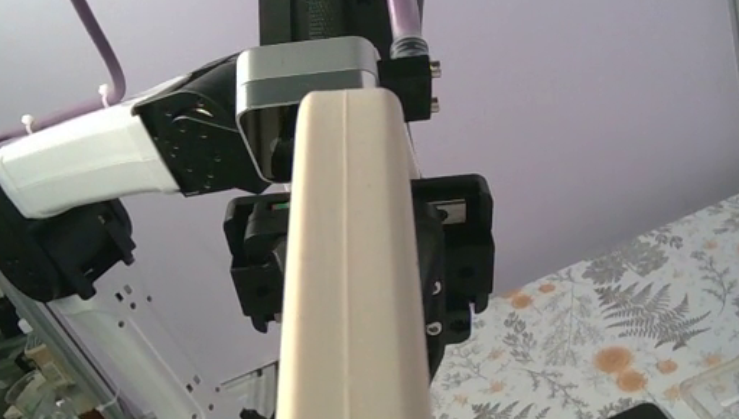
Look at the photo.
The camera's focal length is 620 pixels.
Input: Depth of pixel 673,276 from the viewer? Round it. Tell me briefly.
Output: Looks like 0.75 m.
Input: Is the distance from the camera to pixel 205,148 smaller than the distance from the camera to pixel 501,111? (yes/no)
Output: Yes
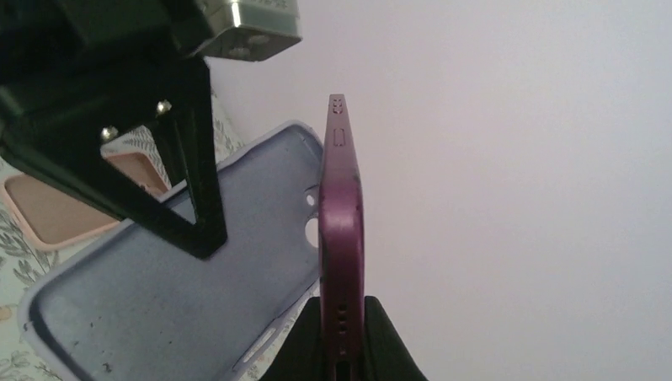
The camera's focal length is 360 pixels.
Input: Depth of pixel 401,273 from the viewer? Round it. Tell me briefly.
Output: Looks like 0.57 m.
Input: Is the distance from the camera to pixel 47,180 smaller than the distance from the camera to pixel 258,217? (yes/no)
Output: Yes
